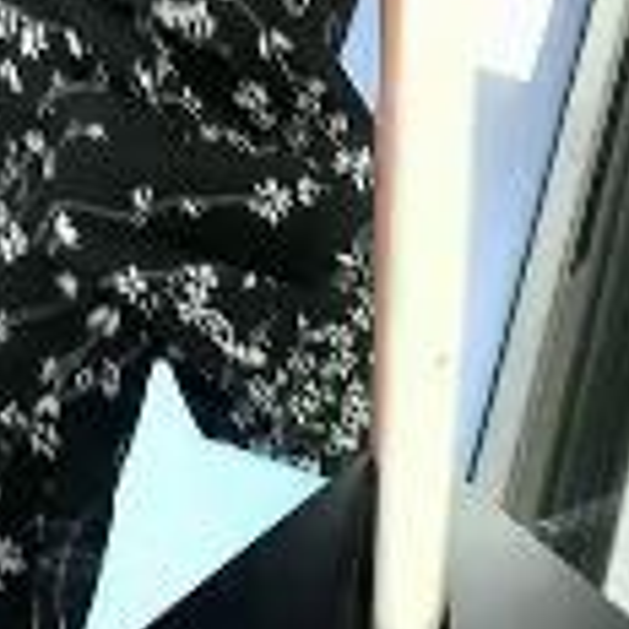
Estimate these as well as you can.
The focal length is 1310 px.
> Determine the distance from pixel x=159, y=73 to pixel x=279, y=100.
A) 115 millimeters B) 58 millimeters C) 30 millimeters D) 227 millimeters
C
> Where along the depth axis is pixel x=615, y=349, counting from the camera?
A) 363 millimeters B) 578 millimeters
A
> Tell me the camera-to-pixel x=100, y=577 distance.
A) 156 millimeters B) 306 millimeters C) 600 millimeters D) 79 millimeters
B
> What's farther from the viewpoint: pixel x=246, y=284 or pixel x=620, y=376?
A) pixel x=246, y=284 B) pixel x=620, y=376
B
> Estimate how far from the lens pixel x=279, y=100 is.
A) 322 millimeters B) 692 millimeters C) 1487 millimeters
A
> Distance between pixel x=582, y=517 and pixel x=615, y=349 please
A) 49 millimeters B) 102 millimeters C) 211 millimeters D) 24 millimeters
A
